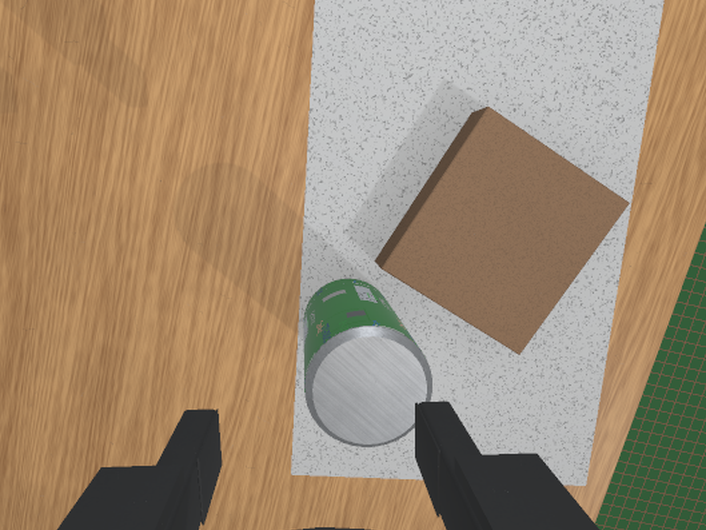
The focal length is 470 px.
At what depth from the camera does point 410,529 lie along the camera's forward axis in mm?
400

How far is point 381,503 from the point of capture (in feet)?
1.289

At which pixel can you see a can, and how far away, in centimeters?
(361, 366), 23.9 centimeters

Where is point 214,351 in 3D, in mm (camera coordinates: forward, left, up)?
(354, 108, -66)

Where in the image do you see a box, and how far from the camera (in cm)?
[501,230], 32.8 cm

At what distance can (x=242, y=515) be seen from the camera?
0.382 m

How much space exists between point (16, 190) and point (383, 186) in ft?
0.868

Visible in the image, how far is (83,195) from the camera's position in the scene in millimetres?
322

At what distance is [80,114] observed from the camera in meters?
0.312

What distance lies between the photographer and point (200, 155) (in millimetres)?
327

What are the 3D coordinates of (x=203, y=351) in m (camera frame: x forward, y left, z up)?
(0.353, 0.116, -0.066)

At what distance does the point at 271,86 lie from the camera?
324 millimetres

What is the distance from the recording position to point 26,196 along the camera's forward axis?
31.8 cm

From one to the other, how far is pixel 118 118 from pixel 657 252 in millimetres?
408
